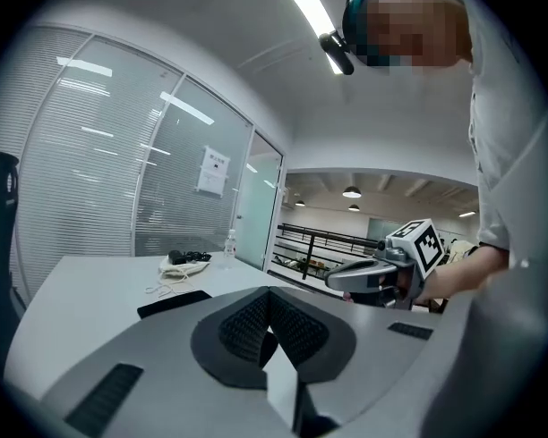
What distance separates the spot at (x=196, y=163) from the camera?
approximately 3.9 feet

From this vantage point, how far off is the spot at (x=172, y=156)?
approximately 3.2 feet

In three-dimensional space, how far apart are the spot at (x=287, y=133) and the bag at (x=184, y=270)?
approximately 9.2 feet

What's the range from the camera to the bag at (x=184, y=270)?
approximately 1.6 feet

